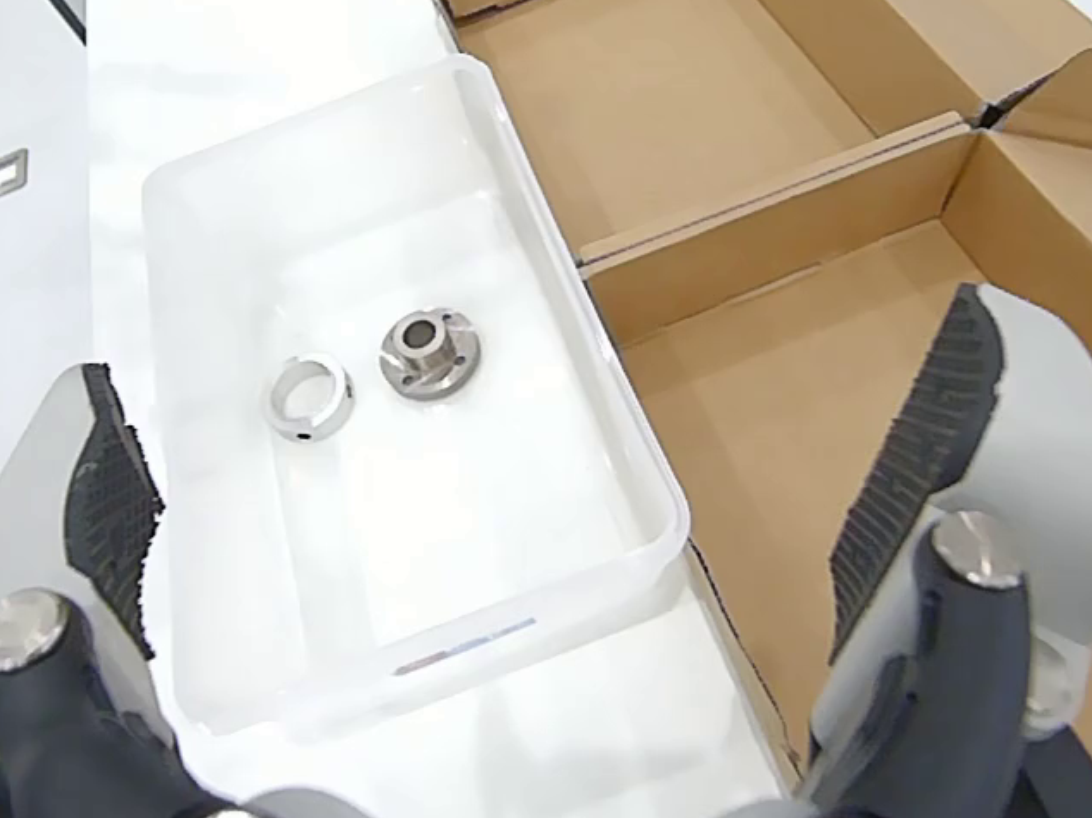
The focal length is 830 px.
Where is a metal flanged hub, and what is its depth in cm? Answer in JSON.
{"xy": [431, 352], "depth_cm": 43.9}
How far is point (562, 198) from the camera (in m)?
0.510
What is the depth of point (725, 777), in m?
0.332
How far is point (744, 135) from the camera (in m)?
0.509
